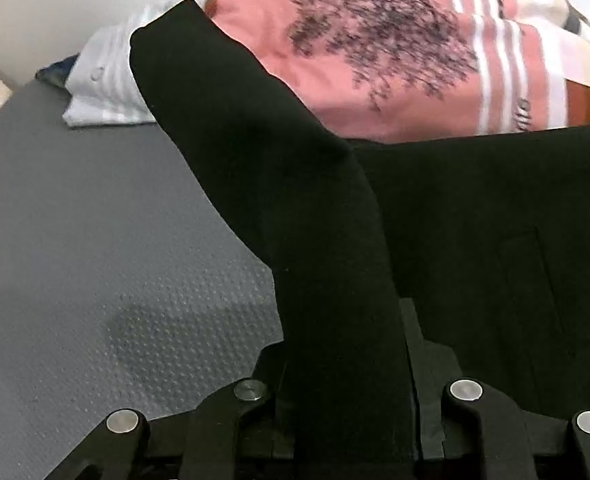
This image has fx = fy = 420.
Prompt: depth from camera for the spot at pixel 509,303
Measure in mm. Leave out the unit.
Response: 131

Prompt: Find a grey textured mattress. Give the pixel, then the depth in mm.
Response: 34,256, 257 mm

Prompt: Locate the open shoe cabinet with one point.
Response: Not in this picture

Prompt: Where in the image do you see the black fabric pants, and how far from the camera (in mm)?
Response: 524,230, 143 mm

